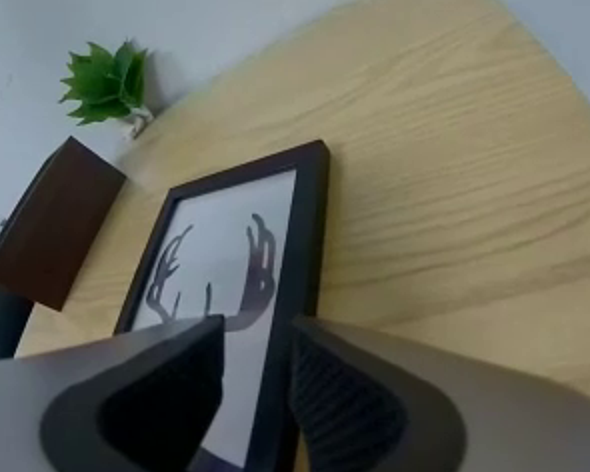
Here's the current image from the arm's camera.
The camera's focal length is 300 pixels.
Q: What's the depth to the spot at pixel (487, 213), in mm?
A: The spot at pixel (487, 213) sits about 126mm away.
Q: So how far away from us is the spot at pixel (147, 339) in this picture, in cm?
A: 8.7cm, roughly.
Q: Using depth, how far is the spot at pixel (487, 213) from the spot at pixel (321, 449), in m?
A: 0.114m or so.
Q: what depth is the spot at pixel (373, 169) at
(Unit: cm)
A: Roughly 16.9cm from the viewpoint.
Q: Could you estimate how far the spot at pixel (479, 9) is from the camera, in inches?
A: I'd estimate 6.8in.
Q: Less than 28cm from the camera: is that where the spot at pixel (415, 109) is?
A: yes
